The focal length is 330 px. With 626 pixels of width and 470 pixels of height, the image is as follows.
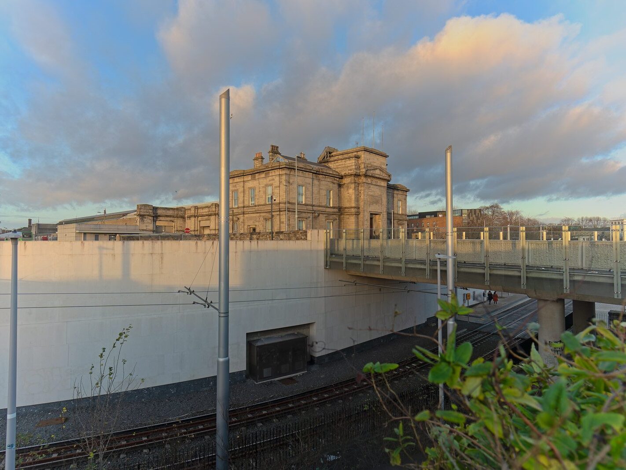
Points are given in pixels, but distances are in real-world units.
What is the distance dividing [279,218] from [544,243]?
3114cm

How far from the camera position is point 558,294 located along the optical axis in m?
13.0

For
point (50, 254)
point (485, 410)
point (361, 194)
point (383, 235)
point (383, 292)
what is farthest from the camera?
point (361, 194)

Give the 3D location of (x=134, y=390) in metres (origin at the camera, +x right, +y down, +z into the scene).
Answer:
(-8.81, 7.63, 16.00)

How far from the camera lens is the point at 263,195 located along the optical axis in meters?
42.3

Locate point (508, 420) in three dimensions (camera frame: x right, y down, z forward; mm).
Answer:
(1190, 1127, 1978)

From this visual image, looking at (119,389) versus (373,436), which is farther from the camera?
(119,389)

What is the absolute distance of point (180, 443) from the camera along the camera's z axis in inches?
498

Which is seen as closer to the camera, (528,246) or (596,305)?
(528,246)

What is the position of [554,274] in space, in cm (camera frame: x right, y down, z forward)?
(936, 152, 1259)

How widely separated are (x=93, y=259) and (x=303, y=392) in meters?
12.6

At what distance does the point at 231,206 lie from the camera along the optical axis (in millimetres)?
46188

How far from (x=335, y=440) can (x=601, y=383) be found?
12.6 m

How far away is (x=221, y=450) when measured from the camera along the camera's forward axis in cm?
822

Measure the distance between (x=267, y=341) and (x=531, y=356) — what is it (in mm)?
18518

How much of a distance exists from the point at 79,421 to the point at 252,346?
9.01 meters

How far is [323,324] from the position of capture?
74.2 ft

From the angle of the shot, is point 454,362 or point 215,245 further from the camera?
point 215,245

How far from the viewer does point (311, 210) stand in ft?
137

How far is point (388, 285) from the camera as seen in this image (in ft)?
84.9

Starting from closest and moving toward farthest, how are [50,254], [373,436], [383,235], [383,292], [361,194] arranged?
1. [373,436]
2. [50,254]
3. [383,235]
4. [383,292]
5. [361,194]

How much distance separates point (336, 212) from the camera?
4509 cm

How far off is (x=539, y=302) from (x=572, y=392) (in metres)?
13.7
